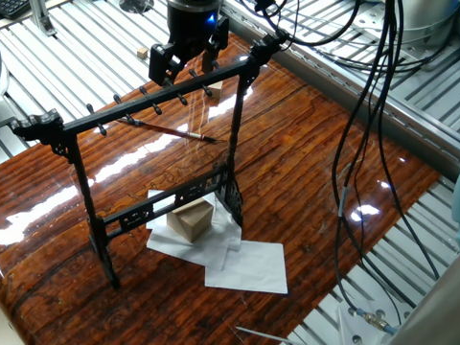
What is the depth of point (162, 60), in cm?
64.2
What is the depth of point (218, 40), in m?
0.731
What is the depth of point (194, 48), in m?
0.662
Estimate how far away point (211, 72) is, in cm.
75.2
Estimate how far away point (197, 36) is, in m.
0.630
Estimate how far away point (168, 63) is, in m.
0.686
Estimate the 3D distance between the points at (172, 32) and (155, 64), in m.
0.053
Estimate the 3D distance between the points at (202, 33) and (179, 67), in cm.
6.7
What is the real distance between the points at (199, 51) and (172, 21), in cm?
8.0
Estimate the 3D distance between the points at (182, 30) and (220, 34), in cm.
10.5
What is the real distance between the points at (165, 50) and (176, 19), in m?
0.044
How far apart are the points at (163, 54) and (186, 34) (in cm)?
4.3
